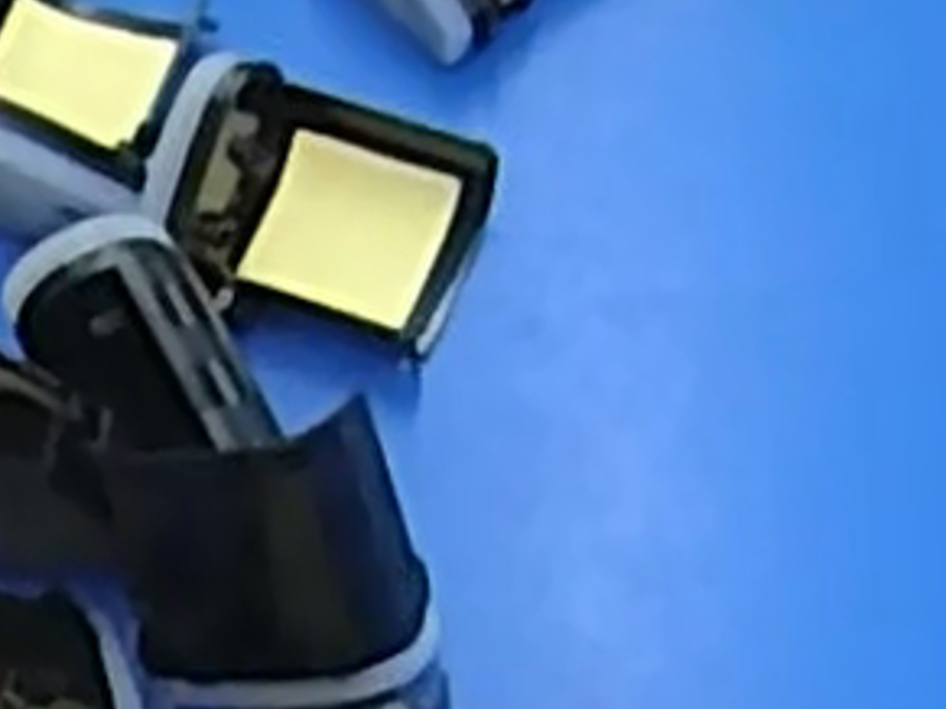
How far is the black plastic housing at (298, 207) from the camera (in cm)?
31.7
